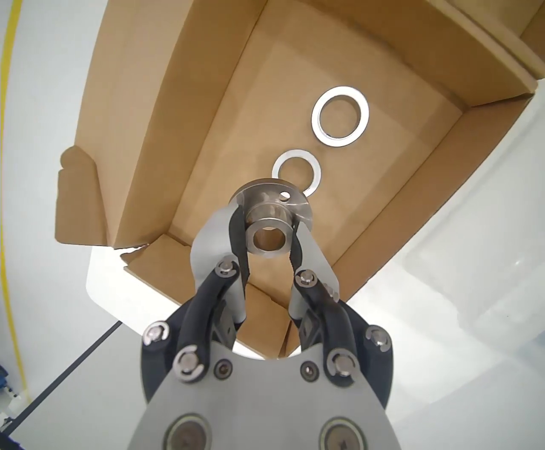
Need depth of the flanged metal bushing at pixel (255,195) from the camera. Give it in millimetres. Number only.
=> 121
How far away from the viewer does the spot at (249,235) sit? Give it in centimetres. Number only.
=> 12.3
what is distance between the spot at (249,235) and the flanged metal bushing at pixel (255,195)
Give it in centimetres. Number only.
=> 2.4
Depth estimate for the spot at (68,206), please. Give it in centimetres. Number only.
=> 24.5
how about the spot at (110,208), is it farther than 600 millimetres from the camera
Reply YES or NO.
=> NO
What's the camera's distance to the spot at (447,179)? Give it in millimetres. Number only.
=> 149
